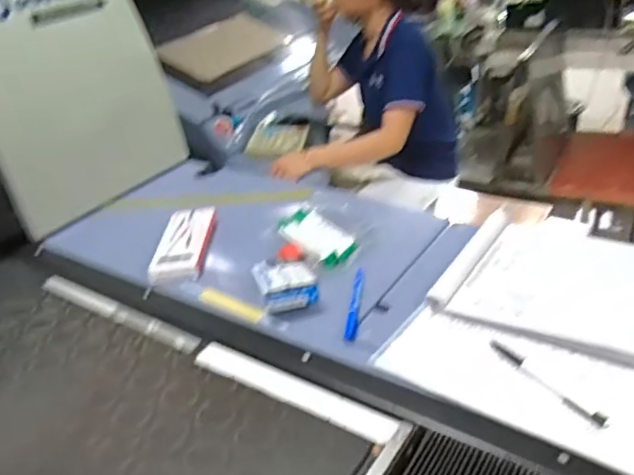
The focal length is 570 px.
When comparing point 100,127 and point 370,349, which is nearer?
point 370,349

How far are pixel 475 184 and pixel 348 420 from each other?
6.096 feet

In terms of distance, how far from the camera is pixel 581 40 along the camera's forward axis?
91.20 inches

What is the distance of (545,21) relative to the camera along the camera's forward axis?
7.509 feet

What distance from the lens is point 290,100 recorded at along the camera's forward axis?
1.889 meters

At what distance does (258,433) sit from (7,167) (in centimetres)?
64.0

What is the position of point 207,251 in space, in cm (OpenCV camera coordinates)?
(-16.5, 2.2, 86.3)

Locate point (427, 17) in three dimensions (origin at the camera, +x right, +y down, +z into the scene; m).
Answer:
(0.516, -1.027, 2.676)

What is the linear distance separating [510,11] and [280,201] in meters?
1.849

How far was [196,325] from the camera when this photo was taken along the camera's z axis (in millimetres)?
731

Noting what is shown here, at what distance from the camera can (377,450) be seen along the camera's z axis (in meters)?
0.538

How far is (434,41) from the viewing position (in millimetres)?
2592

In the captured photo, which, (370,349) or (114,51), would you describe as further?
(114,51)

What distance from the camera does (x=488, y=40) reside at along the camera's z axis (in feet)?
8.132

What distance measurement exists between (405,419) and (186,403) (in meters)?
0.233

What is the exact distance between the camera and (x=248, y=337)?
694 millimetres

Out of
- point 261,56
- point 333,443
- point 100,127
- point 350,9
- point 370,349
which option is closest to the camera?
point 333,443

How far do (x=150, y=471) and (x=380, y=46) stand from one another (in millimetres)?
1375

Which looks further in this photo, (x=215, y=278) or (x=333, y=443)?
(x=215, y=278)

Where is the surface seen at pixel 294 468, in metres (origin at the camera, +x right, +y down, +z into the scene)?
(-0.020, 0.213, 0.530)

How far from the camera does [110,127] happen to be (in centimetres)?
106.1

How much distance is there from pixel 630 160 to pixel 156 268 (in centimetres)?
206.1

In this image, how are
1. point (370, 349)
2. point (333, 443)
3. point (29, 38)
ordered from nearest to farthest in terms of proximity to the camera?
1. point (333, 443)
2. point (370, 349)
3. point (29, 38)
